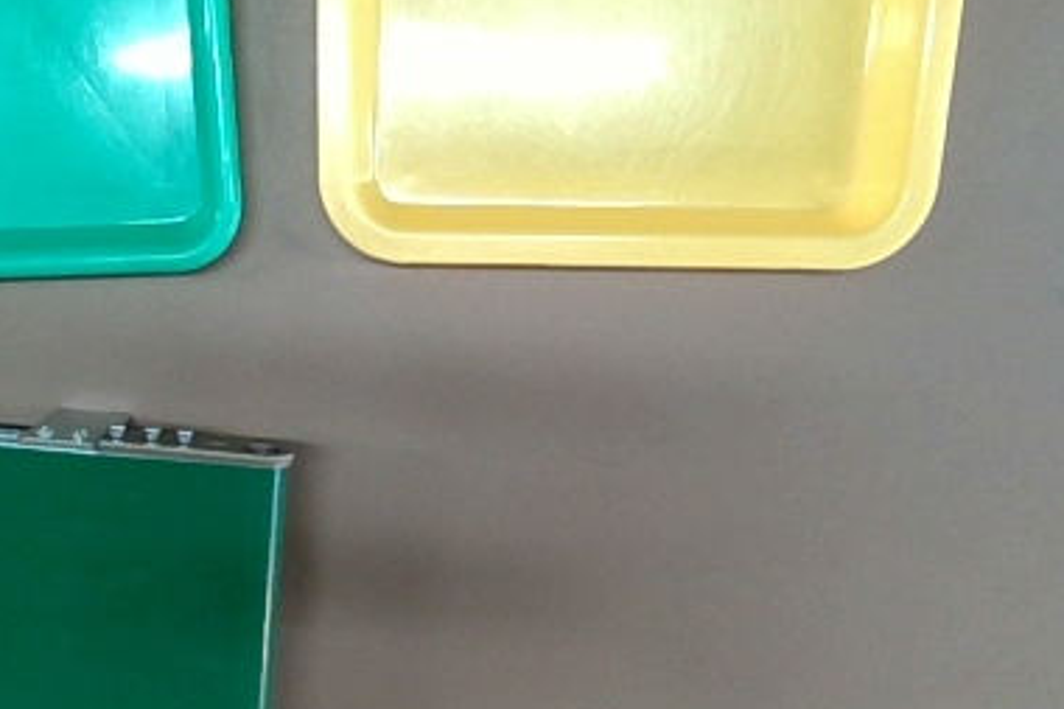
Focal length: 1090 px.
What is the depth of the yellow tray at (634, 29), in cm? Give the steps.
Real span: about 26.5 cm
Opposite edges: (320, 33), (956, 33)
Span in pixels = 956 - 320 = 636 px
Depth = focal length * real span / span in pixels = 1090 * 26.5 / 636 = 45.4 cm
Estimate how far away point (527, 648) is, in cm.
55.0
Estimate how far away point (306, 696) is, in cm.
55.9
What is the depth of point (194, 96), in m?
0.48
